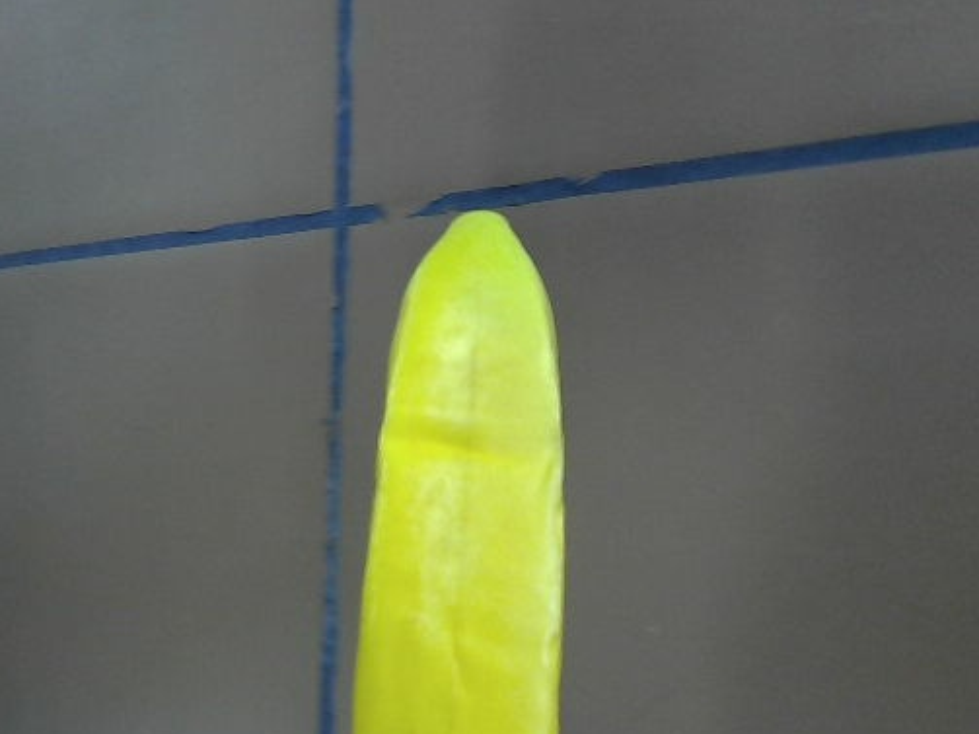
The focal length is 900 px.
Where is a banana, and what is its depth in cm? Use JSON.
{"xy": [464, 588], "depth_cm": 13.2}
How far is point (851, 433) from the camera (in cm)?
35.2
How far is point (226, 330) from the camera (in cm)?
51.8
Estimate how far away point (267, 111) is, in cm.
51.3
